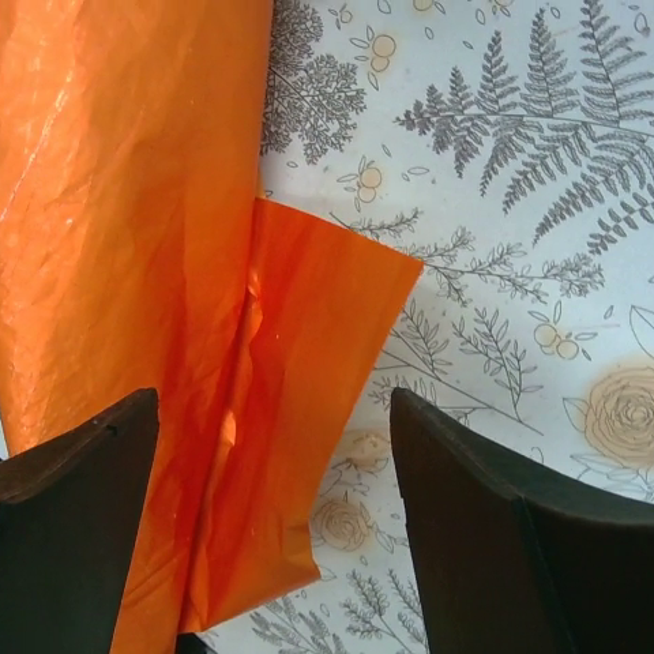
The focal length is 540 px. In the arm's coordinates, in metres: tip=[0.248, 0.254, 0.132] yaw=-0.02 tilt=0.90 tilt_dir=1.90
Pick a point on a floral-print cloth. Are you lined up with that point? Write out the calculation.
Floral-print cloth: at (502, 139)
Going straight down, the gripper lands at: (373, 363)
Offset right in the picture ≈ 0.056 m
Offset up in the picture ≈ 0.099 m
Picture right, in the arm's axes = (cos(yaw), sin(yaw)) = (cos(-0.02), sin(-0.02)) = (1.000, -0.020)
Picture up, in the arm's axes = (-sin(yaw), cos(yaw)) = (0.020, 1.000)
Move = offset right × picture right + offset up × picture up = 0.056 × (1.000, -0.020) + 0.099 × (0.020, 1.000) = (0.058, 0.098) m
Target = tip + move = (0.248, 0.254) + (0.058, 0.098) = (0.306, 0.352) m
Length of the move = √(0.058² + 0.098²) = 0.114 m
Lined up (within 0.02 m)? 0.114 ≥ 0.02, so no
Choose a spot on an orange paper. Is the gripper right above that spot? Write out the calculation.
Orange paper: at (96, 123)
Going straight down, the gripper lands at: (373, 363)
Offset right in the picture ≈ -0.074 m
Offset up in the picture ≈ 0.092 m
Picture right, in the arm's axes = (cos(yaw), sin(yaw)) = (cos(-0.02), sin(-0.02)) = (1.000, -0.020)
Picture up, in the arm's axes = (-sin(yaw), cos(yaw)) = (0.020, 1.000)
Move = offset right × picture right + offset up × picture up = -0.074 × (1.000, -0.020) + 0.092 × (0.020, 1.000) = (-0.072, 0.093) m
Target = tip + move = (0.248, 0.254) + (-0.072, 0.093) = (0.176, 0.347) m
Length of the move = √((-0.072)² + 0.093²) = 0.118 m
Lined up (within 0.02 m)? 0.118 ≥ 0.02, so no
